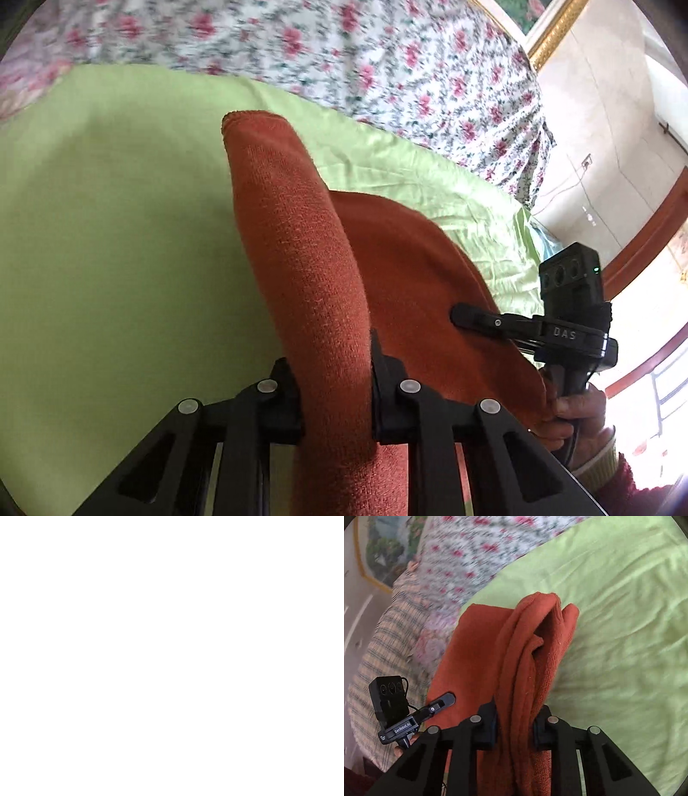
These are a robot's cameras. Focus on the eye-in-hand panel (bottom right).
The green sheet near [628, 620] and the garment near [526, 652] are 128 mm apart.
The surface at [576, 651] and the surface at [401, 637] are 848 mm apart.
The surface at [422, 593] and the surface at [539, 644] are 852 mm apart.
